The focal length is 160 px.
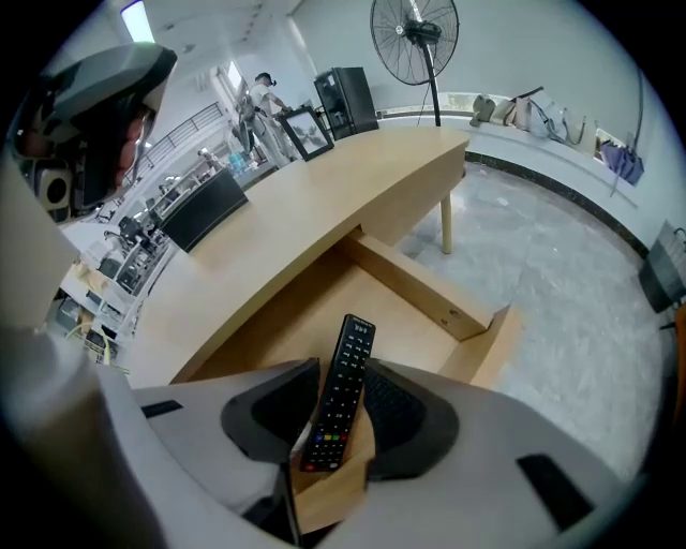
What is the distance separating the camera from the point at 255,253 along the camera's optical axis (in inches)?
6.10

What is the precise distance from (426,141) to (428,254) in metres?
0.489

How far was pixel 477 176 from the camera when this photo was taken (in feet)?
2.976

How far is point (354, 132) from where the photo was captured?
1.387m

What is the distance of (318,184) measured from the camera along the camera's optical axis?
0.221 m

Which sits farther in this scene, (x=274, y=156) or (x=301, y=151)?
(x=274, y=156)

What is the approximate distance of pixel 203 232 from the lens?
299 mm

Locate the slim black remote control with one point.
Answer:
[338, 392]

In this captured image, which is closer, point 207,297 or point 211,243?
point 207,297

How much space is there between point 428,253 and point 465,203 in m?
0.505

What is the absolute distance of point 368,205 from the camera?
0.150 metres

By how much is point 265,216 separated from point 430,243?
27.82 inches

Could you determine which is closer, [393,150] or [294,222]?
[294,222]

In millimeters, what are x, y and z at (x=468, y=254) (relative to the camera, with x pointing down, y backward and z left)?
(-91, -584, -547)

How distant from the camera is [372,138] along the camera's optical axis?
14.88 inches

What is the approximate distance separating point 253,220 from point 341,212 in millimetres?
156

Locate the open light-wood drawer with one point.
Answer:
(429,290)

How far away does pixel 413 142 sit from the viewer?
0.263 m

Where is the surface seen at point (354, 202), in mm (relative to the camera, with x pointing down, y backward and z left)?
(-76, -156, -12)
